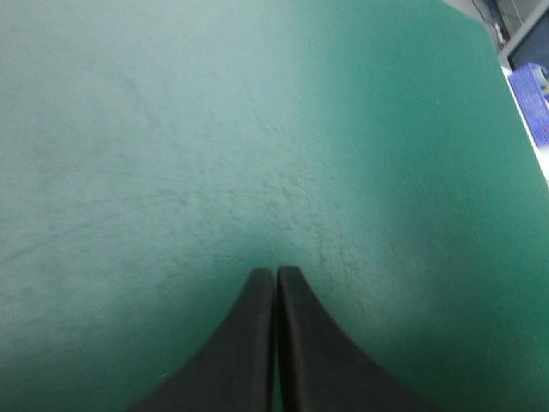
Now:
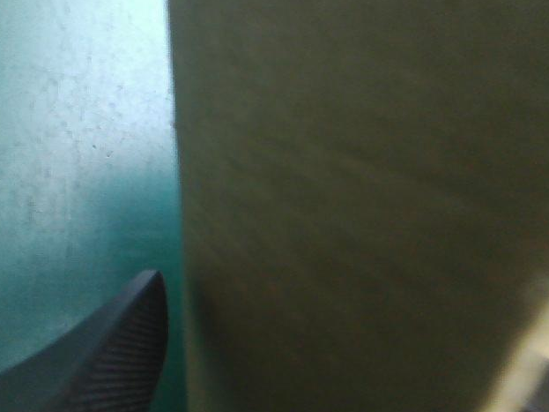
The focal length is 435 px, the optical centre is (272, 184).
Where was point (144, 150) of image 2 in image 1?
[262, 249]
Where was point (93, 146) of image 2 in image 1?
[225, 258]
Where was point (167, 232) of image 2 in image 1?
hidden
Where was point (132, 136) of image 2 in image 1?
[249, 238]
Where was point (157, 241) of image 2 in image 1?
hidden
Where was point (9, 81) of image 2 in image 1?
[143, 215]
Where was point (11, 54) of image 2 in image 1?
[136, 186]
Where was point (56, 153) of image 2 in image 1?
[201, 276]
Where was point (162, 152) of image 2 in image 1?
[275, 246]
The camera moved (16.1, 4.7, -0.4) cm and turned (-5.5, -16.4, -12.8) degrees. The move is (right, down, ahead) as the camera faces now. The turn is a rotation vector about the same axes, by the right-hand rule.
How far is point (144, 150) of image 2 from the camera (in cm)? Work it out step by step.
Match in image 1: (262, 249)
Lens distortion: small
Without the rotation = (262, 249) rotated by (5.5, 16.4, 12.8) degrees = (378, 218)
Parallax in x = 378 - 144 = 234 px
Pixels from centre = 378 - 272 = 106 px
Depth = (focal length * move right - pixels from centre * move ahead) / parallax = (435 * 16.1 - 106 * (-0.4)) / 234 = (7003.5 - (-42.4)) / 234 = 7045.9 / 234 = 30.1 cm
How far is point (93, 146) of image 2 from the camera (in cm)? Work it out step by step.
Match in image 1: (225, 258)
Lens distortion: small
Without the rotation = (225, 258) rotated by (5.5, 16.4, 12.8) degrees = (339, 218)
Parallax in x = 339 - 93 = 246 px
Pixels from centre = 339 - 272 = 67 px
Depth = (focal length * move right - pixels from centre * move ahead) / parallax = (435 * 16.1 - 67 * (-0.4)) / 246 = (7003.5 - (-26.8)) / 246 = 7030.3 / 246 = 28.6 cm
